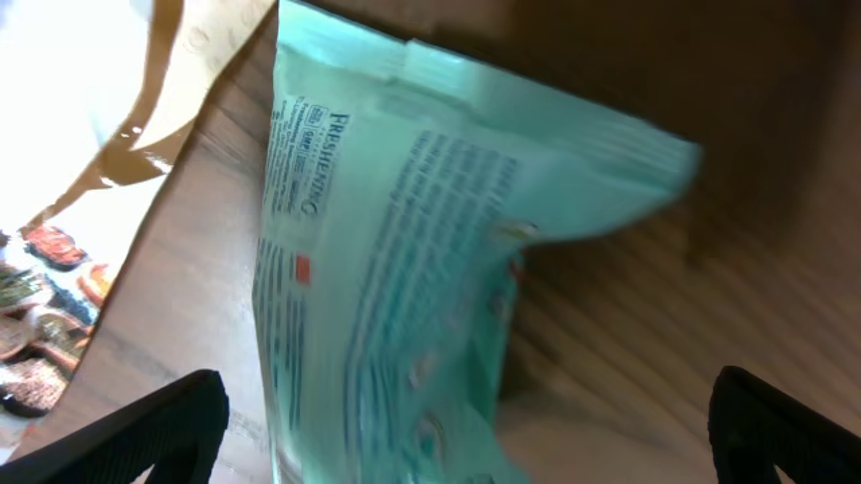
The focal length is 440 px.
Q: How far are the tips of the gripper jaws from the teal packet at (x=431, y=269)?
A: 3.4 cm.
